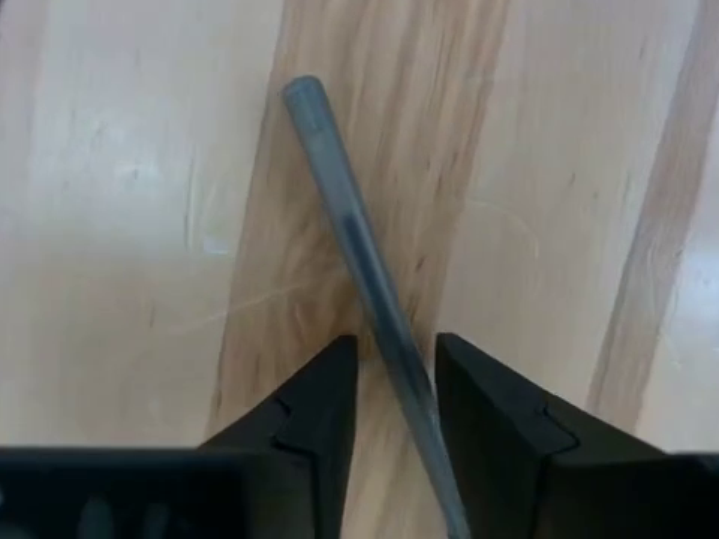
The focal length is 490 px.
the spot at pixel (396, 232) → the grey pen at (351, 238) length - 1.0 cm
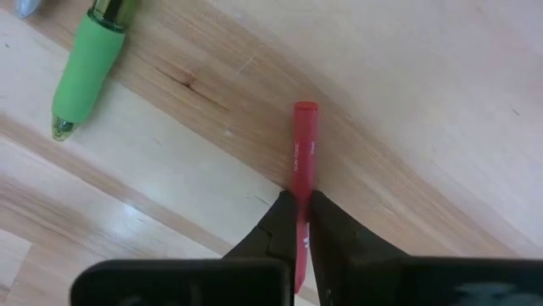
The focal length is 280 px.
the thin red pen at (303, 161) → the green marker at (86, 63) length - 7.7 cm
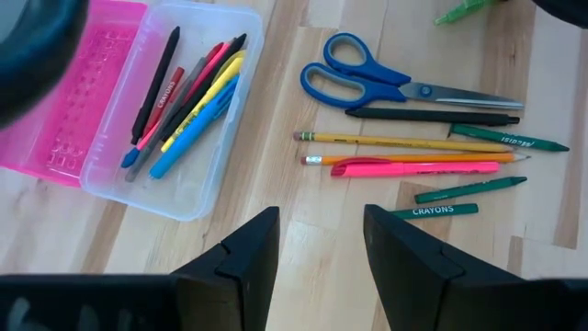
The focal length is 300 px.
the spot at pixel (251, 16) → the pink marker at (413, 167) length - 21.7 cm
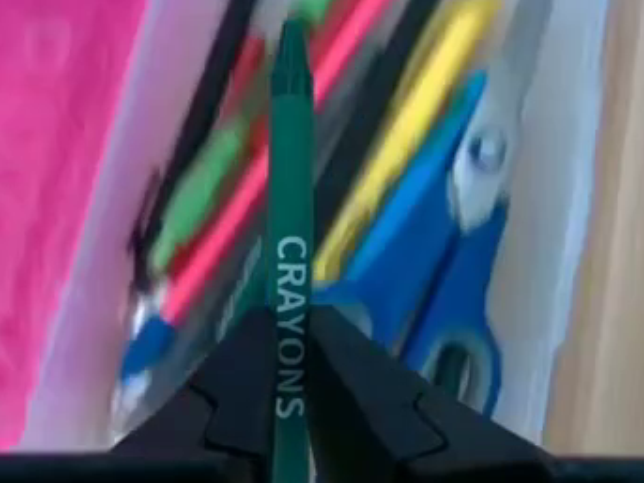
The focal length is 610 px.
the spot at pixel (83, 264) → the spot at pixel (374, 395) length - 12.1 cm
